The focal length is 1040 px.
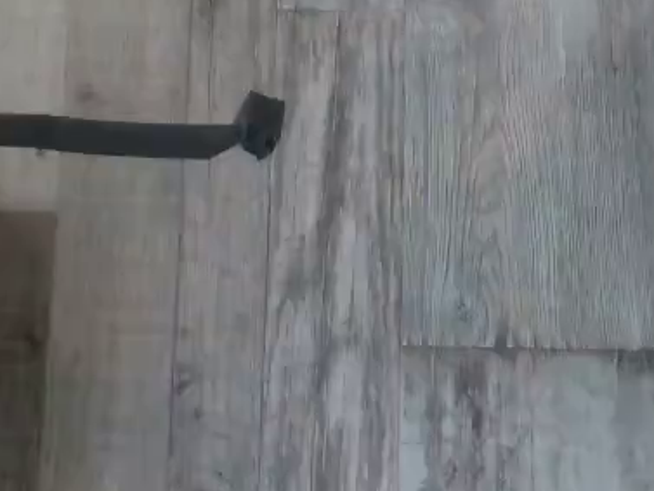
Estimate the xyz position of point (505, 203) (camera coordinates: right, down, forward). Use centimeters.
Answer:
(9.2, -2.1, 53.6)

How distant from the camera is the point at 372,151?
54.7 centimetres

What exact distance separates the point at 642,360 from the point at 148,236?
262 mm

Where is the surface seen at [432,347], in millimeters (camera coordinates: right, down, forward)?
(54, 52, 533)

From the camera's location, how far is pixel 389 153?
0.546 meters

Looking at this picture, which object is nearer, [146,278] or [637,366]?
[637,366]

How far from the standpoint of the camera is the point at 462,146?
542 mm

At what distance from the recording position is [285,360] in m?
0.541

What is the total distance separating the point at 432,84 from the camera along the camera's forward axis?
0.548 m

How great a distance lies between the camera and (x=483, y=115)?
21.37 inches

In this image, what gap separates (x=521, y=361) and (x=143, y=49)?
26.0cm

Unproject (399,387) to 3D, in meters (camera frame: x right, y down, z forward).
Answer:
(0.037, 0.072, 0.532)

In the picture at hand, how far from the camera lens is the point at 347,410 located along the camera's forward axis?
534 mm

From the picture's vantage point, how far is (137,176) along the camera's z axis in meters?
0.560

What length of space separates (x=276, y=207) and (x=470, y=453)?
0.161m

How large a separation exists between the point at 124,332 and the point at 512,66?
247mm

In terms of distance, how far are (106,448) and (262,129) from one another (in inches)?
7.22

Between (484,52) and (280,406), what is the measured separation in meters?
0.213

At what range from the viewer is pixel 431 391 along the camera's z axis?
20.88 inches

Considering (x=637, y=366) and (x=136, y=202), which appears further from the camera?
(x=136, y=202)

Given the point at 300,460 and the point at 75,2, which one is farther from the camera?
the point at 75,2
